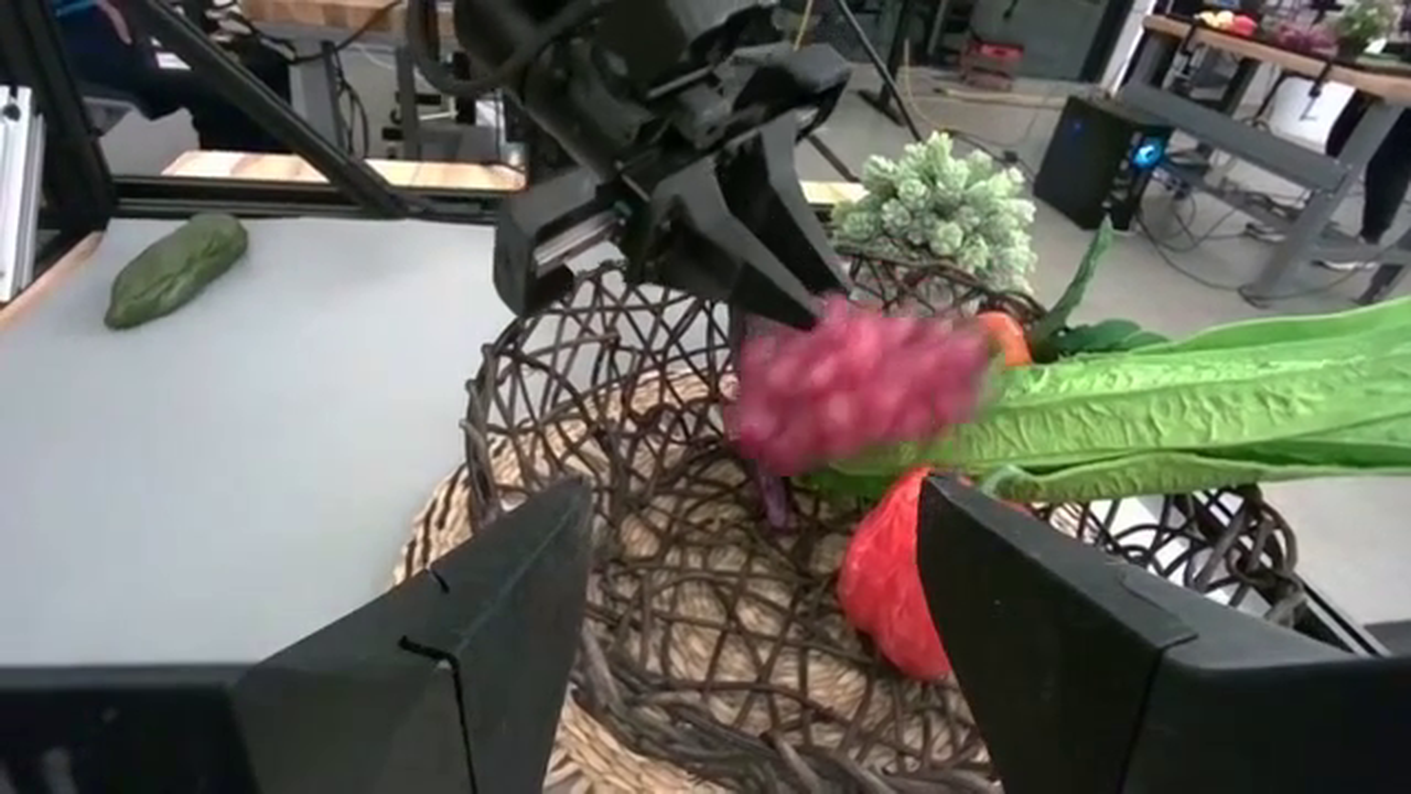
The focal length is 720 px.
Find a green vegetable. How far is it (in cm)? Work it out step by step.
Location: (192, 254)
Edges: (106, 315), (242, 225)
Apparent size = sqrt((242 - 106)^2 + (315 - 225)^2) = 163 px
Real size ≈ 11.6 cm
Distance from the camera = focal length * real size / apparent size = 720 * 11.6 / 163 = 51.2 cm
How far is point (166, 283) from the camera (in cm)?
46.8
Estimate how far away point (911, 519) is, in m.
0.274
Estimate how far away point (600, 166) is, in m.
0.260
